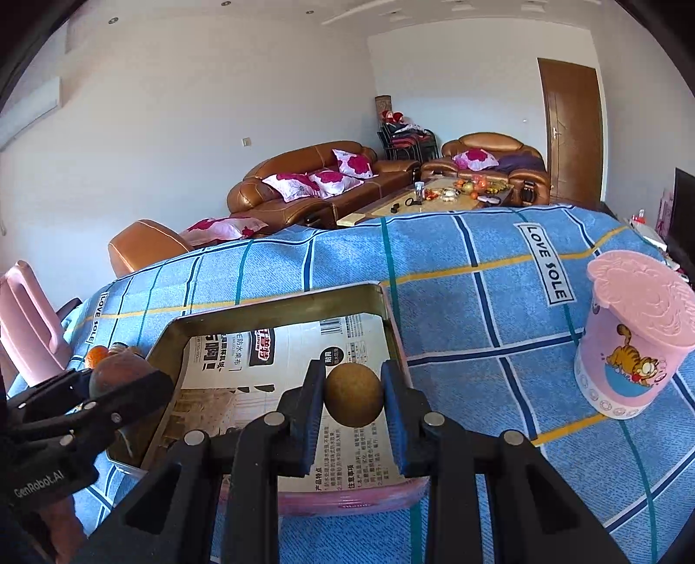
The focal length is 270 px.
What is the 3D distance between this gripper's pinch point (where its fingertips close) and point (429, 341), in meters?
0.093

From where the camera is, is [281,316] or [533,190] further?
[533,190]

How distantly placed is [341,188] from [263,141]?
1.047 meters

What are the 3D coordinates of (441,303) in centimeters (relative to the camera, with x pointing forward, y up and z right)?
(21.6, -0.4, 7.6)

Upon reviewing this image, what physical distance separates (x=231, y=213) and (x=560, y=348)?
262.2cm

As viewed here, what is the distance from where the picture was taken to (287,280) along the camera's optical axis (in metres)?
0.253

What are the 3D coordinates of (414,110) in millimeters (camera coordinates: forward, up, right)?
(3255, 2870, 973)

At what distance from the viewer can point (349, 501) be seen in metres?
0.085

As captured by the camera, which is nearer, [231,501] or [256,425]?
[231,501]

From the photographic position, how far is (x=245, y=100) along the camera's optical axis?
198.8cm

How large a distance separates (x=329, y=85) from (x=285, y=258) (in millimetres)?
3684

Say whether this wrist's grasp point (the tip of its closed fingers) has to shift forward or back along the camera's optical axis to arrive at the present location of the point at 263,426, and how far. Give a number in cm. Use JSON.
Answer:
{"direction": "back", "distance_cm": 5.5}

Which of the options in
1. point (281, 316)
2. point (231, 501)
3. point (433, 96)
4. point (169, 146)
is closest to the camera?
point (231, 501)

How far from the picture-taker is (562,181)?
102.07 inches

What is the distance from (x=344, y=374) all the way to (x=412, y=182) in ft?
10.620

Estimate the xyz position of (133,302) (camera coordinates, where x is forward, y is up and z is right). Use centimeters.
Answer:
(29.1, -0.6, -31.5)

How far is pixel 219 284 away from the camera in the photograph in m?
0.271

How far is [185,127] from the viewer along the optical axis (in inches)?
65.41

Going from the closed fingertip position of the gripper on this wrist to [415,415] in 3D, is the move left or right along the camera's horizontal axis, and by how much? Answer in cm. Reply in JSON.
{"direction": "right", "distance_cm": 2.1}

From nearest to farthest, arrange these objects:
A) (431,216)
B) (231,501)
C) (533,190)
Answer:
(231,501)
(431,216)
(533,190)

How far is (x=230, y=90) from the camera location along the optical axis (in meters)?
1.823

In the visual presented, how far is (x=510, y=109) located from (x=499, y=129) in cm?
37.1

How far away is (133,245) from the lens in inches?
34.77

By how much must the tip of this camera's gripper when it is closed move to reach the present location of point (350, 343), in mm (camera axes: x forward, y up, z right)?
(85, 0, -2)

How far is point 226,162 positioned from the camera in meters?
2.112

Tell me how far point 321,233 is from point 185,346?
0.615ft

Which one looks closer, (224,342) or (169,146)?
(224,342)
